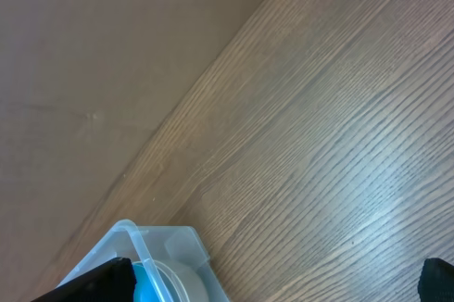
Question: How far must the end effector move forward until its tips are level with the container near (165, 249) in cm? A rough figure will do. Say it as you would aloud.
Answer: Thirty-one centimetres

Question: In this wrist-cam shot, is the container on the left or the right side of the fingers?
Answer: Left

